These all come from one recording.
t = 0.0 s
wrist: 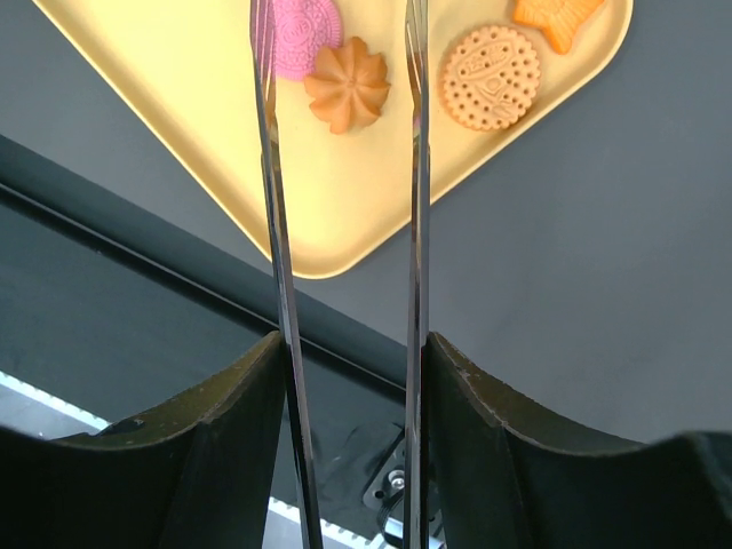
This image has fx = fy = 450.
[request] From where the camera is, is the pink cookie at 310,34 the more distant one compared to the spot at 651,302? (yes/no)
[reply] No.
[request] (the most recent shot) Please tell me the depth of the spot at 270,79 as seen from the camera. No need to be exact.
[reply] About 9 inches from the camera.
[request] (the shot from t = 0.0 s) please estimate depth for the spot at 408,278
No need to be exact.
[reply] About 10 inches.
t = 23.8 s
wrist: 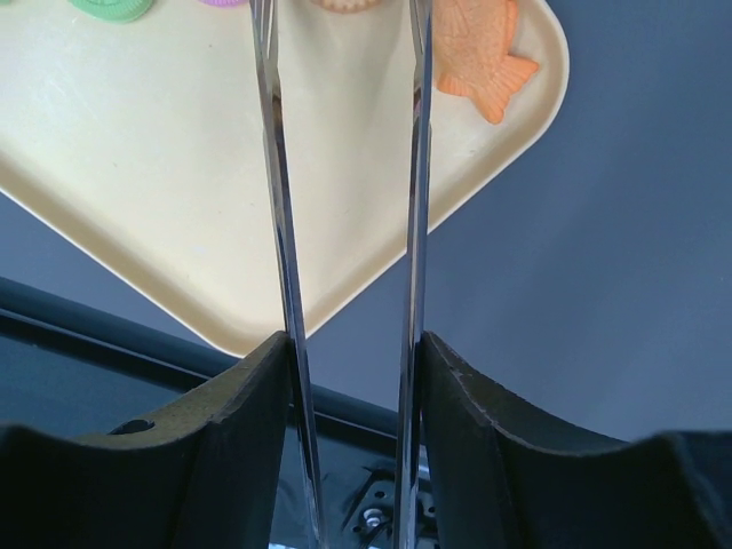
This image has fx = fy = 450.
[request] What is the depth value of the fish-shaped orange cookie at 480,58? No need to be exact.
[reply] 7 inches or so.
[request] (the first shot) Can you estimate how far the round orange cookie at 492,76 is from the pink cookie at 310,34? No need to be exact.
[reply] It comes to 4 inches.
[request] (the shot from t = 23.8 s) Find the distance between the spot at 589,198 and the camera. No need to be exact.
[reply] That's 9 inches.
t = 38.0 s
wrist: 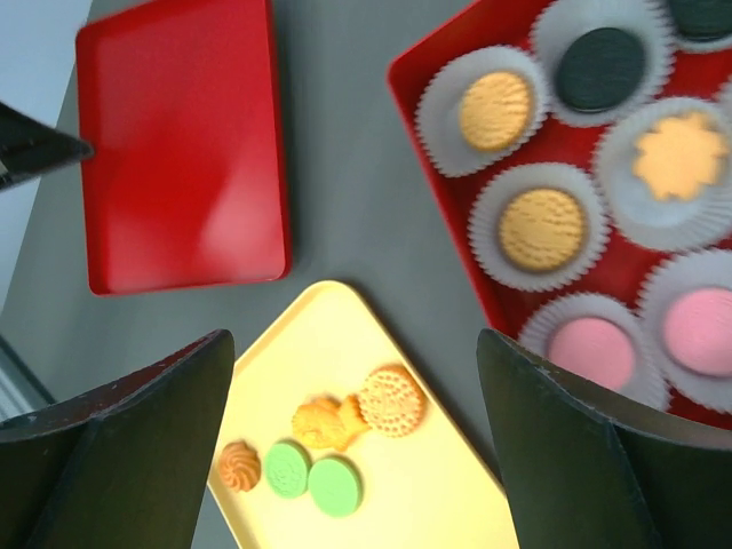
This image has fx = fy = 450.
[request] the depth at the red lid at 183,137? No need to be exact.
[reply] 15 inches from the camera.
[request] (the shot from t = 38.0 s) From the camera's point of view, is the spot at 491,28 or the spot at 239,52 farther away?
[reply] The spot at 239,52, it's more distant.
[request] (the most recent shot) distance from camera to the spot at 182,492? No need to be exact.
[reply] 4 inches, roughly.
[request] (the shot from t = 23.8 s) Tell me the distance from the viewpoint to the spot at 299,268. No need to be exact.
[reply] Close to 9 inches.
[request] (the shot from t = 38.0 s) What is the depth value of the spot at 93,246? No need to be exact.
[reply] That's 16 inches.
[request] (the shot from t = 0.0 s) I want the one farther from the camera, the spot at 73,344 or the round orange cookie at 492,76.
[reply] The spot at 73,344 is deeper.
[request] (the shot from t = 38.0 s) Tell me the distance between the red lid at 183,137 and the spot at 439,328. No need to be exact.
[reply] It's about 10 inches.
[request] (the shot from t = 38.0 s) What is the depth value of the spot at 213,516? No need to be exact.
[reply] Depth: 16 inches.
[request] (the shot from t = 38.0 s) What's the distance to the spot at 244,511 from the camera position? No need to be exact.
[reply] Looks like 15 inches.
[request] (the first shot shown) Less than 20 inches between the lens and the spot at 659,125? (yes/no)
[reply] Yes.
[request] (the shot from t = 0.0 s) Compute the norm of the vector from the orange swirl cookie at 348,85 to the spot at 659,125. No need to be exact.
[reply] About 6 inches.
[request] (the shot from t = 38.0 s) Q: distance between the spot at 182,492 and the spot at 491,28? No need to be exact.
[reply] ~11 inches
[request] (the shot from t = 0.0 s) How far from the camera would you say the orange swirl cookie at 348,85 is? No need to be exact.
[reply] About 9 inches from the camera.
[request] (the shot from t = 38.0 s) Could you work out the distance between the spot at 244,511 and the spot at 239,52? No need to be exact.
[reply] Best guess: 15 inches.
